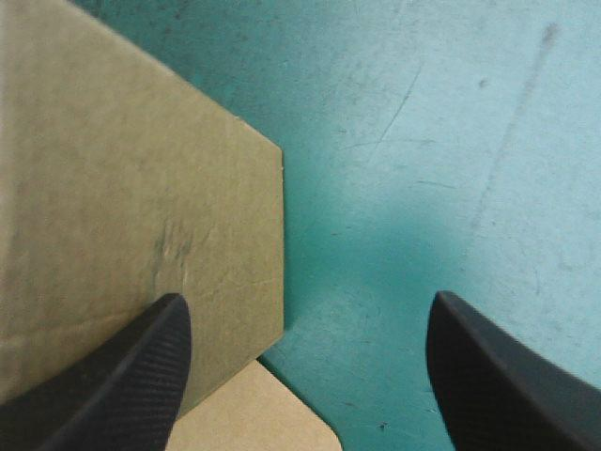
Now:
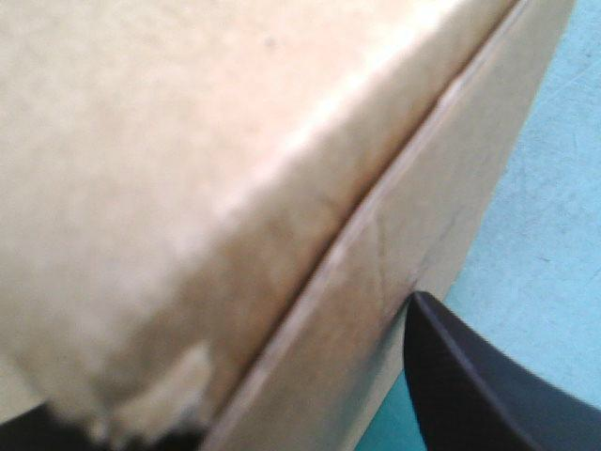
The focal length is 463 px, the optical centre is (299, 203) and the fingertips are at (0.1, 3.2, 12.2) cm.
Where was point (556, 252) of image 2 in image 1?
[350, 121]
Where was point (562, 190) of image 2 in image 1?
[350, 60]
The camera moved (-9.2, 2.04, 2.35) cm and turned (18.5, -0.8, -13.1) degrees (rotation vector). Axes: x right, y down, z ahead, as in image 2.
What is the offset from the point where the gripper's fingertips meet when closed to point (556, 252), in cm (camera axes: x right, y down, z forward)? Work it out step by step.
In image 1: (350, 121)
Lens distortion: small
Corrected for the turn = (350, 121) rotated by (-18.5, 0.8, 13.1) degrees = (357, 285)
Parallax in x = 357 − 556 = -199 px
Pixels from centre = 357 − 299 = 58 px
Depth = (focal length × move right − pixels from centre × move ahead) / parallax = (463 × (-9.2) − 58 × 2.35) / (-199) = (-4259.6 − 136.3) / (-199) = -4395.9 / (-199) = 22.1 cm
Right of the camera ≈ 12.1 cm
Down from the camera ≈ 2.3 cm
From the fingertips = (right, down, depth) − fingertips = (12.1, 2.3, 22.1) − (0.1, 3.2, 12.2) = (12.0, -0.9, 9.9) cm
Between the fingers? no
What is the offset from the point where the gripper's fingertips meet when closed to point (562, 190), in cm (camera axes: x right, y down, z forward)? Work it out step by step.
In image 1: (350, 60)
Lens distortion: small
Corrected for the turn = (350, 60) rotated by (-18.5, 0.8, 13.1) degrees = (368, 228)
Parallax in x = 368 − 562 = -194 px
Pixels from centre = 368 − 299 = 69 px
Depth = (focal length × move right − pixels from centre × move ahead) / parallax = (463 × (-9.2) − 69 × 2.35) / (-194) = (-4259.6 − 162.15) / (-194) = -4421.75 / (-194) = 22.8 cm
Right of the camera ≈ 12.8 cm
Down from the camera ≈ -0.7 cm
From the fingertips = (right, down, depth) − fingertips = (12.8, -0.7, 22.8) − (0.1, 3.2, 12.2) = (12.7, -3.9, 10.6) cm
Between the fingers? no
